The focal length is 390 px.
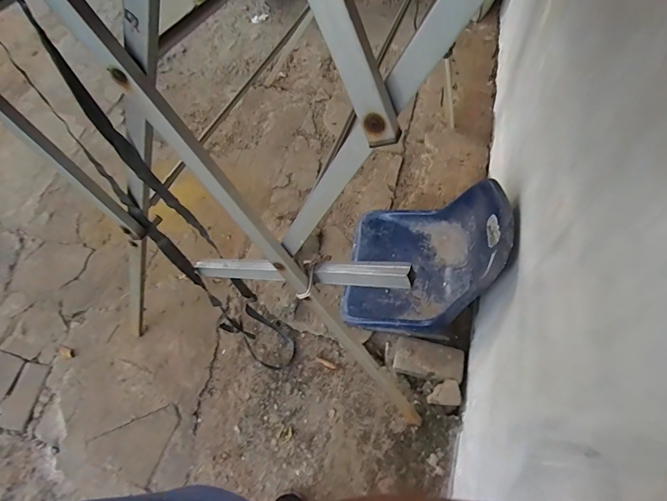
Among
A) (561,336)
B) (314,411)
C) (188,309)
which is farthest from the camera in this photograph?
(188,309)

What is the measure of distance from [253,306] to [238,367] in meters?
0.219

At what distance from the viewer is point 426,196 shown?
1.628 metres

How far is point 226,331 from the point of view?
1.430 metres

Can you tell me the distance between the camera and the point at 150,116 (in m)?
0.567

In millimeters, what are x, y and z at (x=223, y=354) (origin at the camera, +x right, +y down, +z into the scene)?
(-396, 371, 1425)

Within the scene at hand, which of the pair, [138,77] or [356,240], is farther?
[356,240]

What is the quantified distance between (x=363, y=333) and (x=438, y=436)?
384 mm

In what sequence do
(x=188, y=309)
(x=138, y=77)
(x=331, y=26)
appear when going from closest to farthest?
(x=331, y=26) < (x=138, y=77) < (x=188, y=309)

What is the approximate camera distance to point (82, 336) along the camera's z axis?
4.954 ft

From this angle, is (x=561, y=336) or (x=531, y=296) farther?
(x=531, y=296)

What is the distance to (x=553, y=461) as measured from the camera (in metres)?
0.612

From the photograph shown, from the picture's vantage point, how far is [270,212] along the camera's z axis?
1.593m

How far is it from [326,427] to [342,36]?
4.020 feet

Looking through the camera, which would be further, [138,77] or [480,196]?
[480,196]

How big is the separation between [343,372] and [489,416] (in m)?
0.495

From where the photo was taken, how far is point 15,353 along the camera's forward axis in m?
1.504

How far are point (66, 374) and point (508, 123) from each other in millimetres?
1904

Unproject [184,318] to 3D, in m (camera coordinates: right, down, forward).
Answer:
(-0.556, 0.252, 1.475)

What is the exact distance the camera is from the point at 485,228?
1.175 m

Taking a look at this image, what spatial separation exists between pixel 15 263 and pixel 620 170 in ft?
6.974

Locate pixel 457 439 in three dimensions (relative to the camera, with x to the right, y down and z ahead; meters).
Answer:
(0.373, 0.567, 1.187)

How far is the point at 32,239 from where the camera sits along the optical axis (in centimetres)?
171.6
